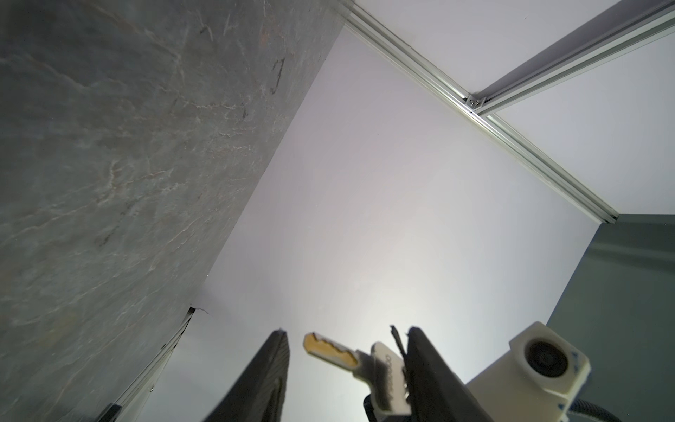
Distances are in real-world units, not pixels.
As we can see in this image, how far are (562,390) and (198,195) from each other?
0.294 metres

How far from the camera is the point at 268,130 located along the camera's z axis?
34.1 centimetres

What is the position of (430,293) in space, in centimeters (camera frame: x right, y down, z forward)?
(24.3, 21.8, 64.6)

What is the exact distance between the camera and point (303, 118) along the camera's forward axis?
0.538 meters

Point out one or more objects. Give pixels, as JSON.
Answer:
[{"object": "key", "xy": [331, 350]}]

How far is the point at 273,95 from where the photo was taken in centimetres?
27.9

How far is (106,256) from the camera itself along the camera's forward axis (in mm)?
134

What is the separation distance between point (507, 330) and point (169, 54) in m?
0.921

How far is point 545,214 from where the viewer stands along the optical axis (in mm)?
707

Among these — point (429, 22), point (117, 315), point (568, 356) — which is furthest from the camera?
point (429, 22)

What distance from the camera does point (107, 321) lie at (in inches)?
6.81

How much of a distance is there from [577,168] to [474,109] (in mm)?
337

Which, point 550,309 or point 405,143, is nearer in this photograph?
point 405,143

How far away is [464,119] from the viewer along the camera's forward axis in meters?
0.634

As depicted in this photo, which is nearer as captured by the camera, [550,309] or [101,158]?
[101,158]

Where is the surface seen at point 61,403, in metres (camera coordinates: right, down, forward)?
(-0.200, 0.130, 0.169)

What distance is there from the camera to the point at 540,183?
0.697m

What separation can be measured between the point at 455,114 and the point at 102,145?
0.695 m
